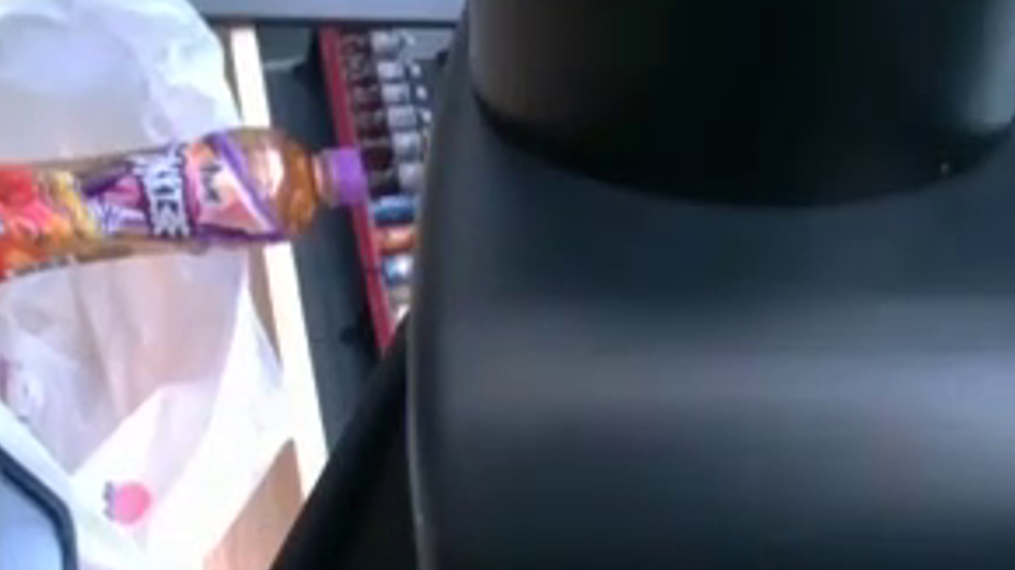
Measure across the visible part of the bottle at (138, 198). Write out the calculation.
Actual size ≈ 5.0 cm
Opposite edges: (133, 152), (144, 249)
Size in pixels = √((144 − 133)² + (249 − 152)²) = 98 px
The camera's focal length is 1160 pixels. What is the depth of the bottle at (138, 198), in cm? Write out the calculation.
Distance = focal length × actual size ÷ size in pixels = 1160 × 5.0 ÷ 98 = 59.2 cm
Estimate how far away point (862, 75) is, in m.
0.060
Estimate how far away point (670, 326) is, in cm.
6.0
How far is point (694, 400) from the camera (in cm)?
6.0
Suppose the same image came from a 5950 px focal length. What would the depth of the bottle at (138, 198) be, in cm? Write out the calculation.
Distance = focal length × actual size ÷ size in pixels = 5950 × 5.0 ÷ 98 = 303.6 cm
